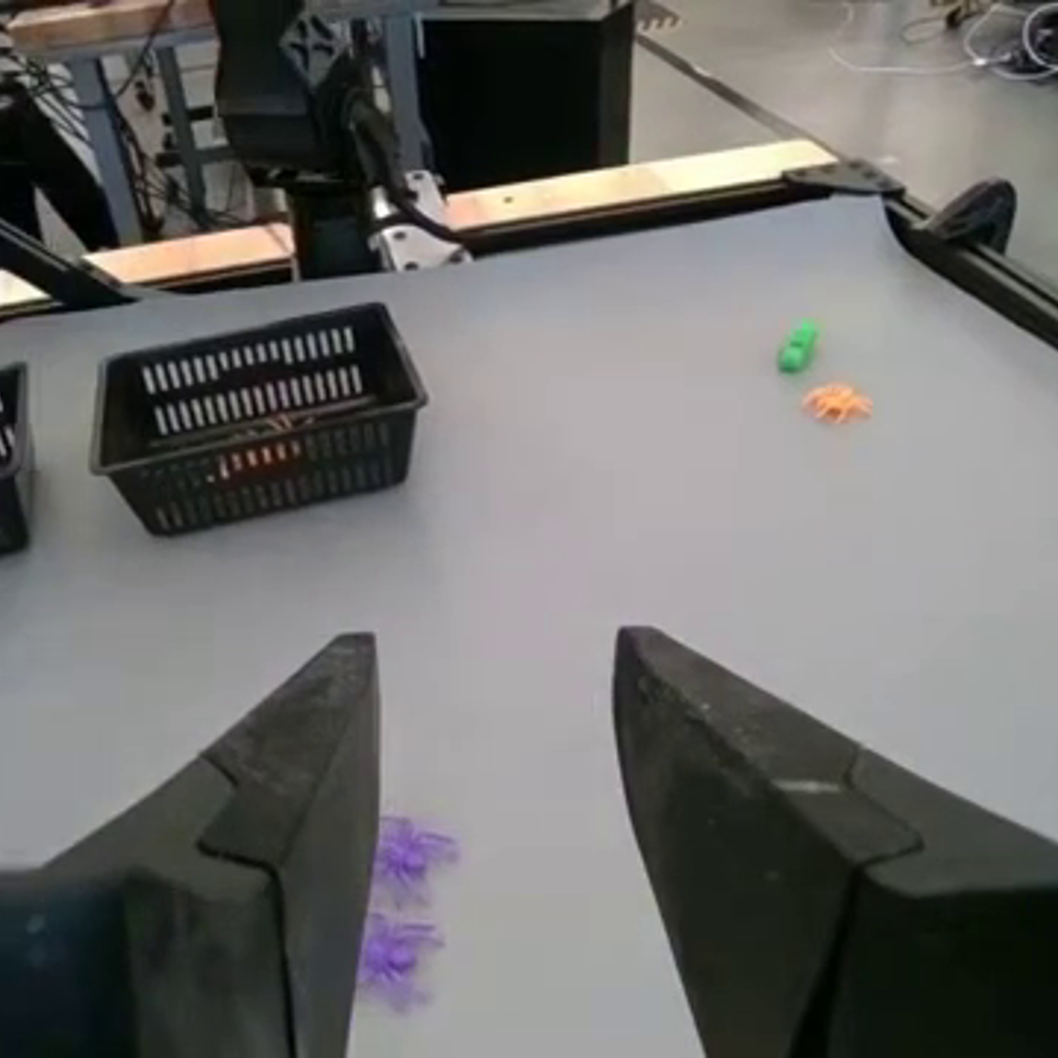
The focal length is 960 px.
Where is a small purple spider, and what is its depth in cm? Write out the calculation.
Pixel: (412, 850)
Edge pixels: (391, 897), (422, 830)
Apparent size = √((422 − 391)² + (897 − 830)²) = 74 px
Actual size ≈ 2.4 cm
Distance from the camera = focal length × actual size / apparent size = 960 × 2.4 / 74 = 31.1 cm
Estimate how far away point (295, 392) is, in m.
0.529
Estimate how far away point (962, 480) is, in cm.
42.7
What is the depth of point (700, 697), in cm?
8.5
